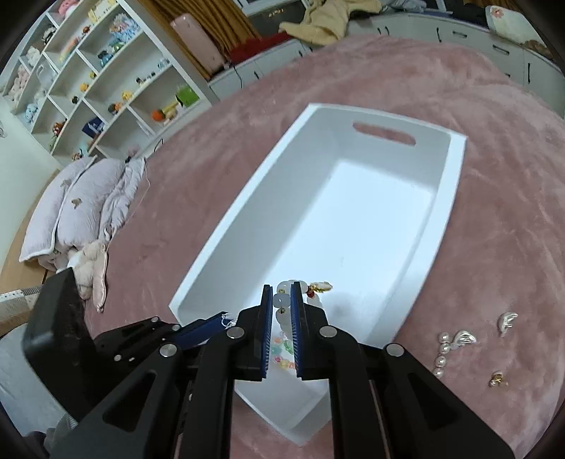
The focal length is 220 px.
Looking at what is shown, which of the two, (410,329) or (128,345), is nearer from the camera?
(128,345)

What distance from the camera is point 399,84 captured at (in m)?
0.30

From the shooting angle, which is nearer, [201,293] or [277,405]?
[277,405]

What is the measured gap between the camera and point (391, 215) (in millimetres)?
237

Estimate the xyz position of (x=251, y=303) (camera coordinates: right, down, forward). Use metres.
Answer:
(-0.040, 0.089, 0.270)

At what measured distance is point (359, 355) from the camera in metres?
0.06

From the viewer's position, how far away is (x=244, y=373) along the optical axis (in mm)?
63

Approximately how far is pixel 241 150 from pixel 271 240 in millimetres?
254

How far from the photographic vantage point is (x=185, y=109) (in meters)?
0.99

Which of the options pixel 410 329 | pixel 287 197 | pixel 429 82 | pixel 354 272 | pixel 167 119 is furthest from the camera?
pixel 167 119

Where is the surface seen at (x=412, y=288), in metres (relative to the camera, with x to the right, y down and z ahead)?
(0.082, 0.034, 0.116)

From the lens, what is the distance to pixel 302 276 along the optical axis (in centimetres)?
25.9

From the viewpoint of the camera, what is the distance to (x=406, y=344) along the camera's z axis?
6.67 inches

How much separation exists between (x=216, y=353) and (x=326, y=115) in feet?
0.85

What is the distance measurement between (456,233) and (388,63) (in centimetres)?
40.6

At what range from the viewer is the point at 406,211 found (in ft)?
0.75

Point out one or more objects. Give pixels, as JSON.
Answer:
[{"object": "small gold trinket", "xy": [498, 380]}, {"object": "pink plush bedspread", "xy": [501, 212]}]

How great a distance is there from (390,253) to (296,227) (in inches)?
4.96
